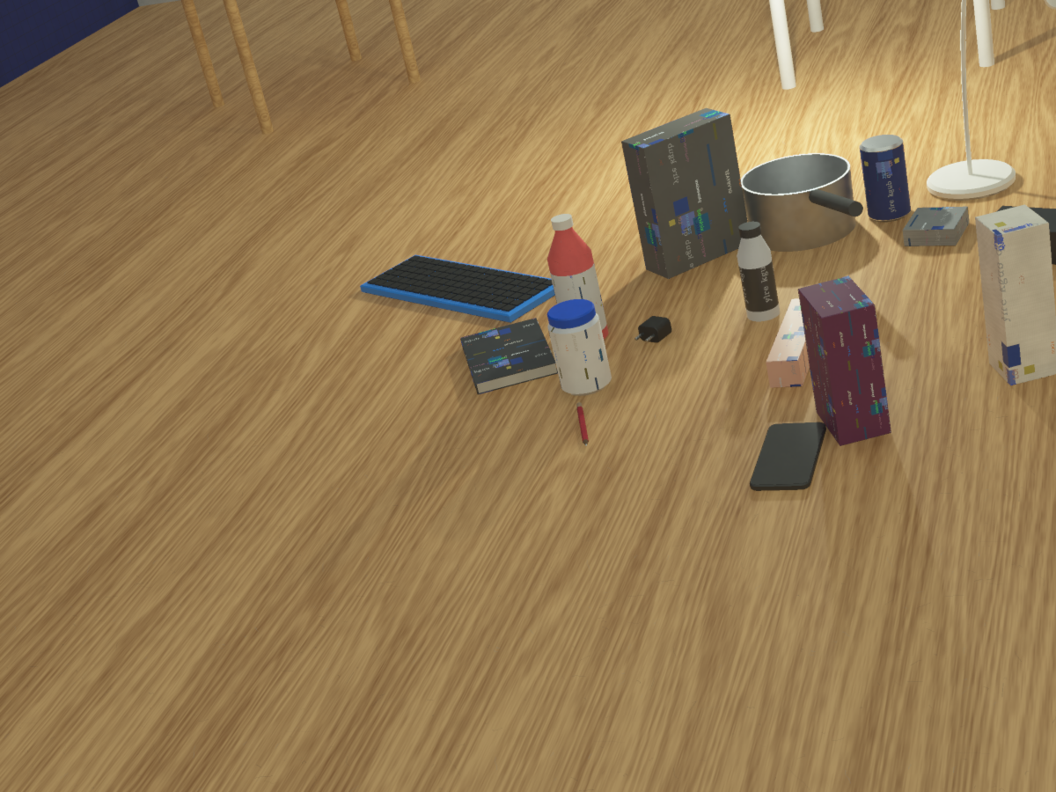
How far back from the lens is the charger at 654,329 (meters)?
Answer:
2.33 m.
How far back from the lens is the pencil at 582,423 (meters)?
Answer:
2.15 m.
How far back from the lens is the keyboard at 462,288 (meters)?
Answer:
2.64 m.
